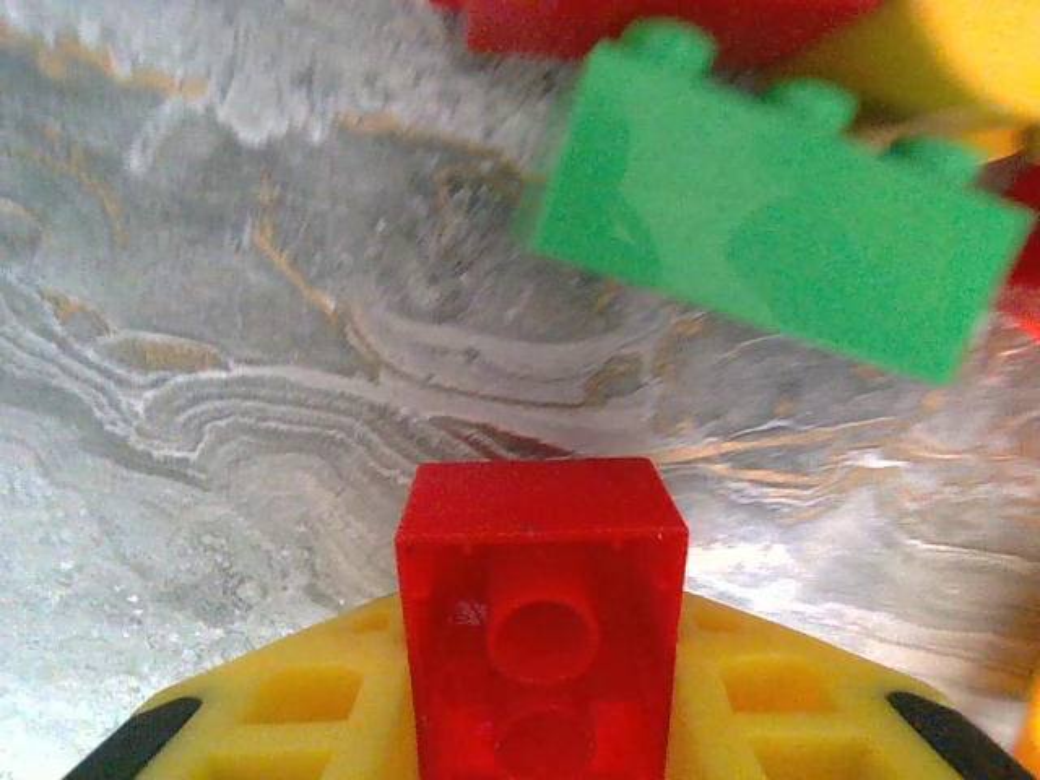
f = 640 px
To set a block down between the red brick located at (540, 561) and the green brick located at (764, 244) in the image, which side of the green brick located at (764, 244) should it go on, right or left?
left
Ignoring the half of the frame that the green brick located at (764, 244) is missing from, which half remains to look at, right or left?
right
